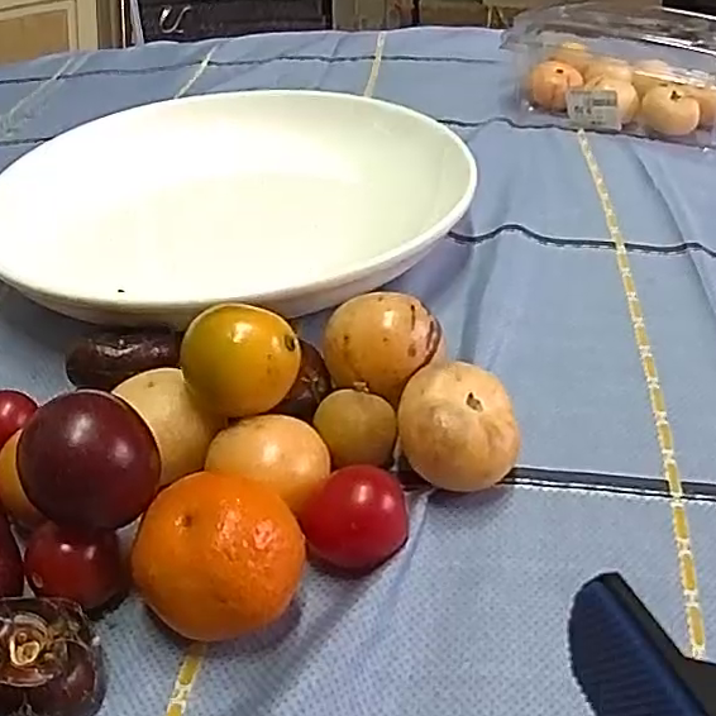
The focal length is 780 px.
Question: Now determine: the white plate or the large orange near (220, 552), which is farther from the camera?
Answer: white plate

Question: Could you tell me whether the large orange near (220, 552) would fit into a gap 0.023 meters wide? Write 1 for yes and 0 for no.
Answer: 0

